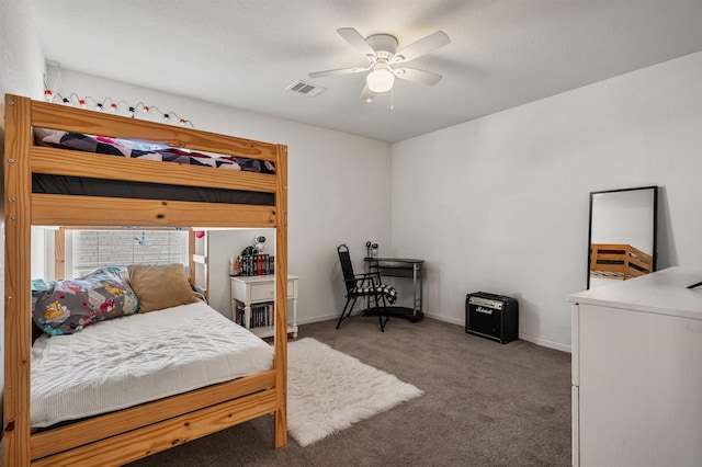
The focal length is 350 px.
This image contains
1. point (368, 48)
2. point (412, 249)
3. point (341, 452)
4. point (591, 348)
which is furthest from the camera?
point (412, 249)

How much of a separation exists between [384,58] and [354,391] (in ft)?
7.97

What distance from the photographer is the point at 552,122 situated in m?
3.50

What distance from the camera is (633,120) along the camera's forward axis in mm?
2979

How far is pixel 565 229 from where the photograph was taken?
342 cm

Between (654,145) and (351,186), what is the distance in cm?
321

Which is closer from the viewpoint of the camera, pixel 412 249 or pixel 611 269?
pixel 611 269

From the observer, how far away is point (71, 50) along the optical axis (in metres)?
2.65

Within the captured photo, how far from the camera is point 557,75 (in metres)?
3.02

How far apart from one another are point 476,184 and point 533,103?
1038 millimetres

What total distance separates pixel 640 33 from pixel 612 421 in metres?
2.62

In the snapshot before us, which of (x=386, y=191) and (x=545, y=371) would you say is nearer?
(x=545, y=371)

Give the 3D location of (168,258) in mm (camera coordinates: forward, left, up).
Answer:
(3678, 1938, -262)

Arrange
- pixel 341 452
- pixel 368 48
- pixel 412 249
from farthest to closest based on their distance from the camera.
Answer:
pixel 412 249
pixel 368 48
pixel 341 452

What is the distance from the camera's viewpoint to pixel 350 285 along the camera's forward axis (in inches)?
176

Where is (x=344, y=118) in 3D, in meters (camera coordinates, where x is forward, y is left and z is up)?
(4.21, 0.07, 1.39)

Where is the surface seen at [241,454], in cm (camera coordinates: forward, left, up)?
(181, 57, -116)

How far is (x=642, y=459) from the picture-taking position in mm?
1025

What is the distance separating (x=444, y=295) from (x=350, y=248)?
1.42m

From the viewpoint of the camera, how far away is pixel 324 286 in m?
4.64

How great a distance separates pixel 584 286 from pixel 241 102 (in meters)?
3.88

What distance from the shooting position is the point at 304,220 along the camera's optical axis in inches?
175

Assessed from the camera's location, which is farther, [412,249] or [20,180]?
[412,249]
